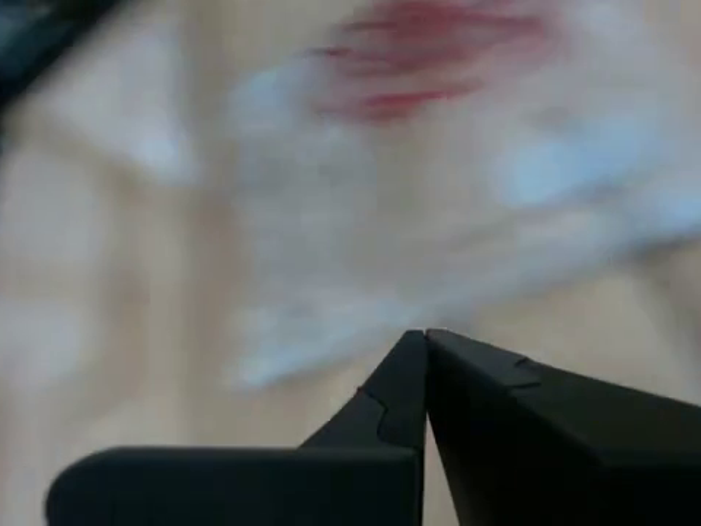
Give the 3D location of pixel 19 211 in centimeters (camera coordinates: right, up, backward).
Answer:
(-23.6, 3.7, -35.1)

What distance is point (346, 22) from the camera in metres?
0.228

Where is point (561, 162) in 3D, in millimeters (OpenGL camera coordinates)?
(65, 31, -143)

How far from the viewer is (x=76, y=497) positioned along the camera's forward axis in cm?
3.6

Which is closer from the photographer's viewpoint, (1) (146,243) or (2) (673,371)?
(2) (673,371)

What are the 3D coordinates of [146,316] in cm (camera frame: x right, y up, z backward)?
(-9.5, -2.5, -22.6)

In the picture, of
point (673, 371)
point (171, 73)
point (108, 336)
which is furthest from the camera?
point (171, 73)

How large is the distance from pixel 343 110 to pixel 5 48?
0.407 meters

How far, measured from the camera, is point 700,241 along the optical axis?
0.376 ft

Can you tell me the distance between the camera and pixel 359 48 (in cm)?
21.5

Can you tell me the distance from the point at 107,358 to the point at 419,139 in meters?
0.177

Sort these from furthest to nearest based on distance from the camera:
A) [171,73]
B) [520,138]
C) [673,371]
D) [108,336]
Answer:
[171,73], [108,336], [520,138], [673,371]

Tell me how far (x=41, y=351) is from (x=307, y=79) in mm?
203

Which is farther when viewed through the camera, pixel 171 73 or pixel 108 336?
pixel 171 73

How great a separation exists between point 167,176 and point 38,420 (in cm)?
13.9

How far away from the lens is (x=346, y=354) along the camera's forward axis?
160 mm

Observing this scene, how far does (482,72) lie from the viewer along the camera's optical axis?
0.565 ft

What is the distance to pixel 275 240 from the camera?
0.199m

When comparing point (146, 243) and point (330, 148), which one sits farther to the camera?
point (146, 243)

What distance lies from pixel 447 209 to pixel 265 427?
9.9 centimetres

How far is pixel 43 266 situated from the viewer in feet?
0.986

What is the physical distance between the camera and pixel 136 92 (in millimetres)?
323

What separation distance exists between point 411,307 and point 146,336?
0.436 ft
